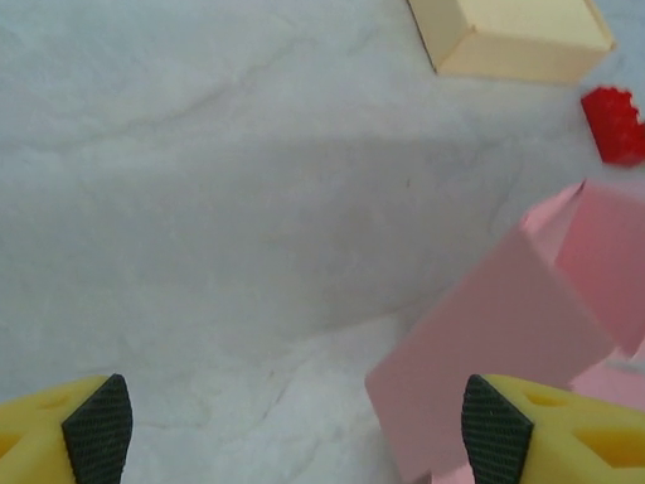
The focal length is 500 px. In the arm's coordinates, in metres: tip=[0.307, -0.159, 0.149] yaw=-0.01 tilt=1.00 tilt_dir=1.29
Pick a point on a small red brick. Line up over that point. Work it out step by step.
Small red brick: pixel (614, 122)
Where the gripper would land: (172, 443)
Error right in the picture ≈ 0.312 m
Error up in the picture ≈ 0.230 m
Picture right, in the arm's axes = (cos(yaw), sin(yaw)) = (cos(-0.01), sin(-0.01)) = (1.000, -0.010)
Picture up, in the arm's axes = (-sin(yaw), cos(yaw)) = (0.010, 1.000)
Move = error right * picture right + error up * picture up = 0.312 * (1.000, -0.010) + 0.230 * (0.010, 1.000) = (0.314, 0.227) m
New position = tip + move = (0.307, -0.159) + (0.314, 0.227) = (0.621, 0.068) m
Distance to move = sqrt(0.314^2 + 0.227^2) = 0.387 m
Already lined up (within 0.02 m)? 0.387 >= 0.02, so no
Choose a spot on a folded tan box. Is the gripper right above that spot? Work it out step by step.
Folded tan box: pixel (500, 5)
Where the gripper would land: (172, 443)
Error right in the picture ≈ 0.188 m
Error up in the picture ≈ 0.280 m
Picture right, in the arm's axes = (cos(yaw), sin(yaw)) = (cos(-0.01), sin(-0.01)) = (1.000, -0.010)
Picture up, in the arm's axes = (-sin(yaw), cos(yaw)) = (0.010, 1.000)
Move = error right * picture right + error up * picture up = 0.188 * (1.000, -0.010) + 0.280 * (0.010, 1.000) = (0.191, 0.278) m
New position = tip + move = (0.307, -0.159) + (0.191, 0.278) = (0.498, 0.119) m
Distance to move = sqrt(0.191^2 + 0.278^2) = 0.337 m
Lined up (within 0.02 m)? 0.337 >= 0.02, so no
